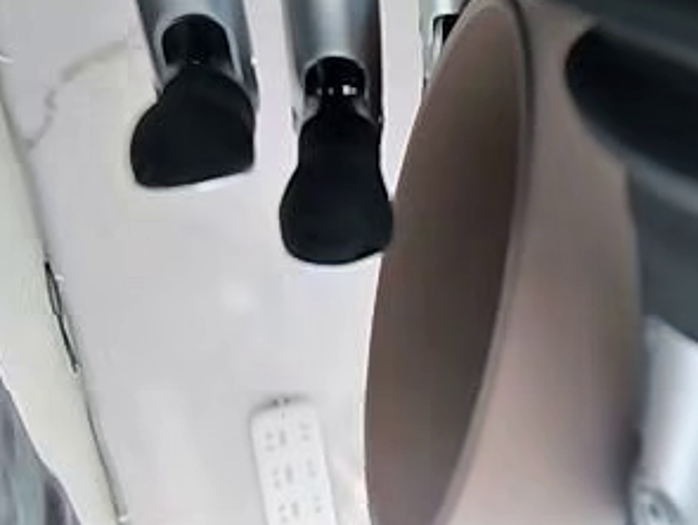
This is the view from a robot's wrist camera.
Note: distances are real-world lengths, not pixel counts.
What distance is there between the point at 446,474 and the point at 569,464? 0.04 metres
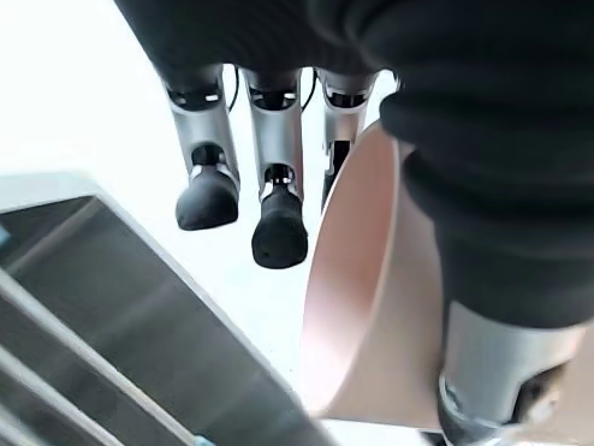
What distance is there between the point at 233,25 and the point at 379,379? 0.08 metres
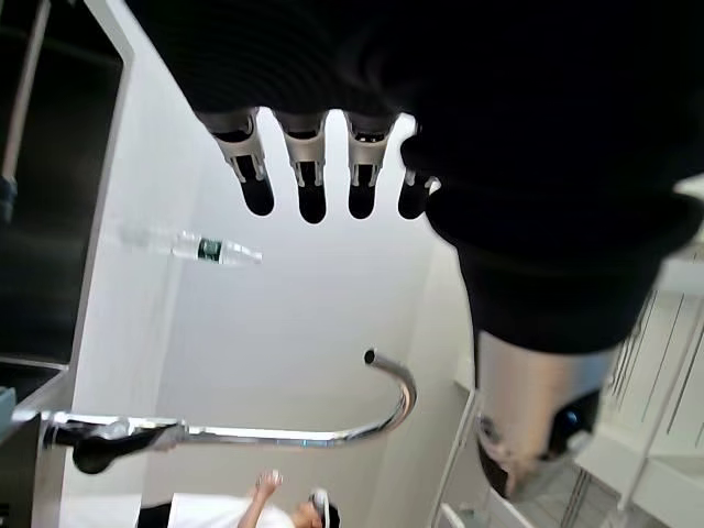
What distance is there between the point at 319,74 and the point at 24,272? 0.44 metres
